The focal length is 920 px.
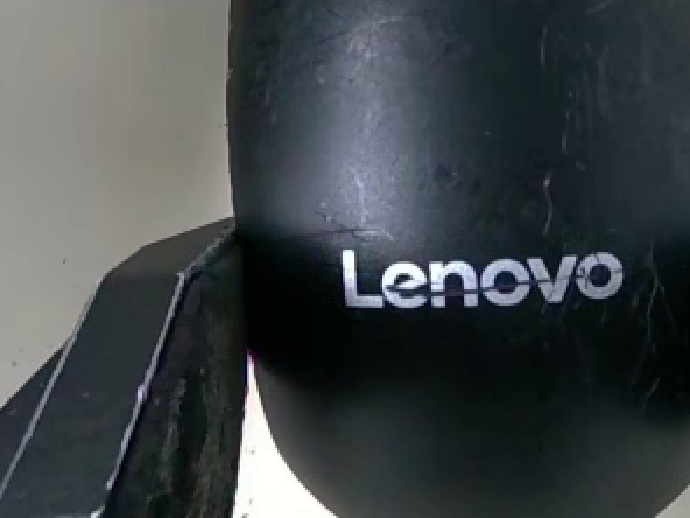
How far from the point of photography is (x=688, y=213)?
8.4cm

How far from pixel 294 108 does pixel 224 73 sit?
41 millimetres

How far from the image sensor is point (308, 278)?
0.284ft

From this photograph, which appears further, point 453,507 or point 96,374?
point 453,507

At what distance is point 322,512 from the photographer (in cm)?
11.5

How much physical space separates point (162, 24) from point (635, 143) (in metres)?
0.07

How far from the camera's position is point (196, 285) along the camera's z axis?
7.8cm

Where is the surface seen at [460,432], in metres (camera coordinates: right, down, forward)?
(0.011, 0.016, 0.084)

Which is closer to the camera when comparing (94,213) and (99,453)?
(99,453)

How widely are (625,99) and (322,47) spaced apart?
2.9cm

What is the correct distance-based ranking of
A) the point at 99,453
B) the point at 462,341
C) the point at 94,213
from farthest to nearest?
the point at 94,213 → the point at 462,341 → the point at 99,453

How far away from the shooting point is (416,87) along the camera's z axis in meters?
0.08

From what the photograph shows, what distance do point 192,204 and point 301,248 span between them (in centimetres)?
4.1

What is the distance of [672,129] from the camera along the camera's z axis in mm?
84

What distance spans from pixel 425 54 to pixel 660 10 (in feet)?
0.08

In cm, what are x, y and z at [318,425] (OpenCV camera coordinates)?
(-0.2, 1.6, 9.0)

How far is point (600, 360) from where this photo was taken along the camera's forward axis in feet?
0.27

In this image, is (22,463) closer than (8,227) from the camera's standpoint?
Yes

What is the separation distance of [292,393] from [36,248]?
2.09 inches

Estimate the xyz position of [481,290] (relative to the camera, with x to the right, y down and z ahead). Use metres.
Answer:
(0.012, 0.003, 0.081)

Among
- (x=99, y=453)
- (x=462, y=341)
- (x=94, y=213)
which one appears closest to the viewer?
(x=99, y=453)

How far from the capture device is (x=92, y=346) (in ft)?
0.22

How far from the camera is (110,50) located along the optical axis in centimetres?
12.9
